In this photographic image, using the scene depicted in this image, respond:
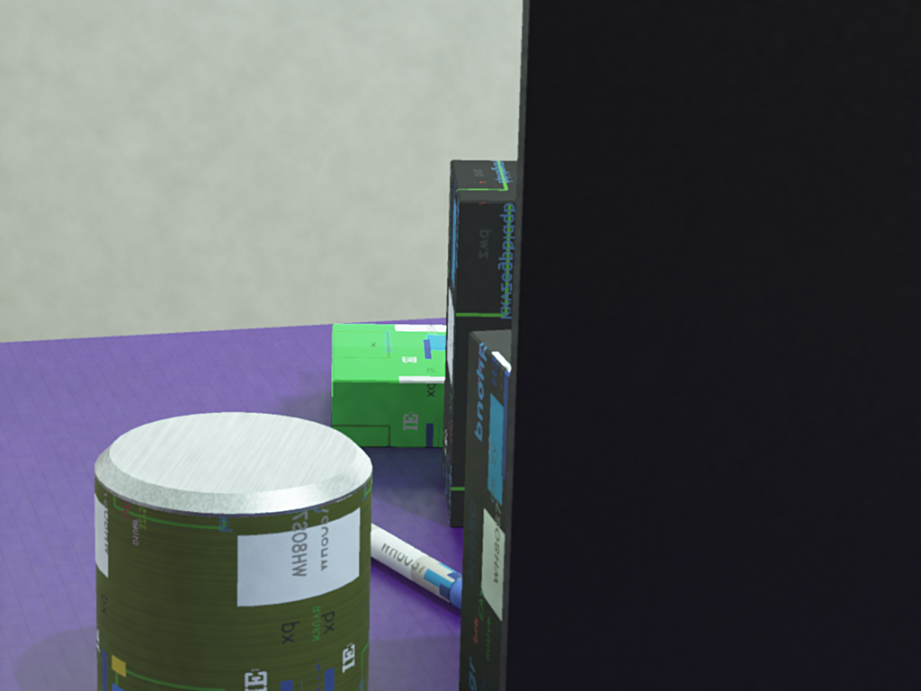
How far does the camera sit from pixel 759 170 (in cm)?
47.2

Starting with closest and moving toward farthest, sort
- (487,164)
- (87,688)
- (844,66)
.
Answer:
(844,66) → (87,688) → (487,164)

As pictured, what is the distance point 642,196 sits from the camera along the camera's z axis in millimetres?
470

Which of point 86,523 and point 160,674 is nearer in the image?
point 160,674

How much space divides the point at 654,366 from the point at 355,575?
233mm

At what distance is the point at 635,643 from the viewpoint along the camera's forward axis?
19.51 inches

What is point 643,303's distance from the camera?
1.563 ft

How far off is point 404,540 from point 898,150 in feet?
1.634

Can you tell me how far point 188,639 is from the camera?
68.0 centimetres

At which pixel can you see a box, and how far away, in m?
(388,384), 1.039 m

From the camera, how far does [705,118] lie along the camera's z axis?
468mm

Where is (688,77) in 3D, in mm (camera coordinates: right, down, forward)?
(40, -47, 465)

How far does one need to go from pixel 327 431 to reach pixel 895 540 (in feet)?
0.838

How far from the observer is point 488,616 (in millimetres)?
767

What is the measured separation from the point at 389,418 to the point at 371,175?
312.7cm

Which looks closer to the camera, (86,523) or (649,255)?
(649,255)

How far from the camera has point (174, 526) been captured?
2.206 feet

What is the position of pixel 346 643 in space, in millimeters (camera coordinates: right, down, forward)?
(-30, 79, 699)
